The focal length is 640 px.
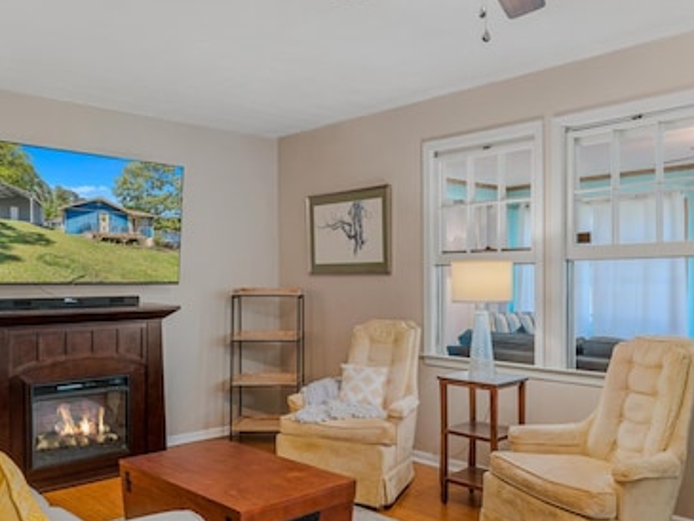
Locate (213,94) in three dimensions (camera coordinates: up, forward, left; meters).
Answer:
(1.09, 4.37, 0.86)

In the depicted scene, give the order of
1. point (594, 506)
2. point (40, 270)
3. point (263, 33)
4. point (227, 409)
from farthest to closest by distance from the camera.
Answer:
point (227, 409)
point (40, 270)
point (263, 33)
point (594, 506)

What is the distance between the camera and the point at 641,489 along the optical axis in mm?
2394

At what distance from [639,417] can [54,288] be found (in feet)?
12.1

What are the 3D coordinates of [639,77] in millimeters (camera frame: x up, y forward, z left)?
(945, 3277, -1517)

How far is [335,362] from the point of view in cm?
502

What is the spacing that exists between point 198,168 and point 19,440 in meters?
2.31

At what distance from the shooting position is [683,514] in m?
3.02

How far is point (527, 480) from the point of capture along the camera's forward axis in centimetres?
263

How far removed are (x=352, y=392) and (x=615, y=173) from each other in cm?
201

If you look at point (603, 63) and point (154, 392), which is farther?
point (154, 392)

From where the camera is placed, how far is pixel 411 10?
9.81ft

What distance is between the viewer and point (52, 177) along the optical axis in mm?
4331

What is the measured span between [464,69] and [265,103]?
4.81 feet

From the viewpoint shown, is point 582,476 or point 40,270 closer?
point 582,476

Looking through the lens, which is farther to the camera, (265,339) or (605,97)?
(265,339)

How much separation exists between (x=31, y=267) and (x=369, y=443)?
8.10 feet

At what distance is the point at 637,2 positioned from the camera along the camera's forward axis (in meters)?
2.85

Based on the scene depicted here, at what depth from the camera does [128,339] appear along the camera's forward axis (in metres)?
4.37

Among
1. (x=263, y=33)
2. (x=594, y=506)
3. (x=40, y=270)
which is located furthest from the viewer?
(x=40, y=270)

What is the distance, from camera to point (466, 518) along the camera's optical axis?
3.29m

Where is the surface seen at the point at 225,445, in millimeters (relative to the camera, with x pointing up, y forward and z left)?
(-906, 3137, 587)

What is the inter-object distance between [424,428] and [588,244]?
65.7 inches
